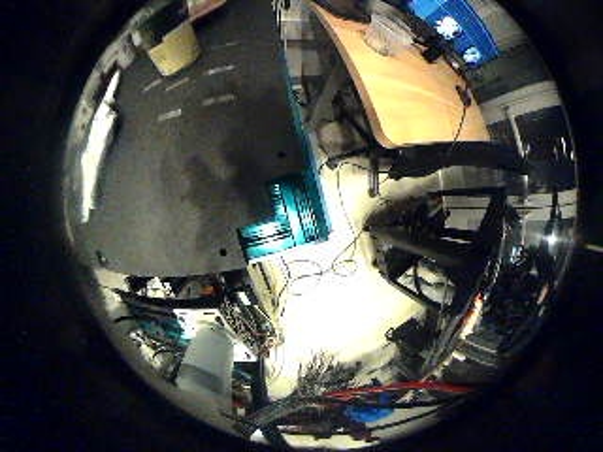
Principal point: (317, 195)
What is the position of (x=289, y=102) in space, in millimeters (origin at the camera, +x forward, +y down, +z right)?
(163, -113, -42)

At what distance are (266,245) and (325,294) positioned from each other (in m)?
1.09

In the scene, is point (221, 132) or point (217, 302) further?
point (217, 302)

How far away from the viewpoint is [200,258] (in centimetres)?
11.8

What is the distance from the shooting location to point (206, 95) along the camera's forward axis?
0.428 feet

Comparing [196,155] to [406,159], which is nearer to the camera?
[196,155]

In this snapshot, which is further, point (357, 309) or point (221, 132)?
point (357, 309)

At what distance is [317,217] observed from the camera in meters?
0.18

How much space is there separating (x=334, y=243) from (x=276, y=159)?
0.94m

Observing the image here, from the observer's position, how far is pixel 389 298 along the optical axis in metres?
1.10

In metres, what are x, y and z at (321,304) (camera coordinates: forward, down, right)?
(0.923, 0.903, -0.001)

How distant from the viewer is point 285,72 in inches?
6.44

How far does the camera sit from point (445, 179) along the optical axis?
1.33 m

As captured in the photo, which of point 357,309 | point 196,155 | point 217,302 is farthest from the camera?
point 357,309

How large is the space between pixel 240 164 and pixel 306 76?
1.10 meters

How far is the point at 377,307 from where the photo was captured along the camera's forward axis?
1.06 m

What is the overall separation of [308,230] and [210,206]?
0.12m

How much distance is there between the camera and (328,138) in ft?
3.35

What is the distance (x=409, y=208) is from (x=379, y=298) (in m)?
0.91

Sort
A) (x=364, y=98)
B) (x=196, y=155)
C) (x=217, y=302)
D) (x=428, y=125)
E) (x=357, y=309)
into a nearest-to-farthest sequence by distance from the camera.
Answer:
(x=196, y=155)
(x=364, y=98)
(x=428, y=125)
(x=217, y=302)
(x=357, y=309)

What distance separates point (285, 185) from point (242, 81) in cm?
15.8

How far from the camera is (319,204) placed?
178 millimetres

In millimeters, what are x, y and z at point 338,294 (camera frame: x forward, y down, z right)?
(966, 842, 135)
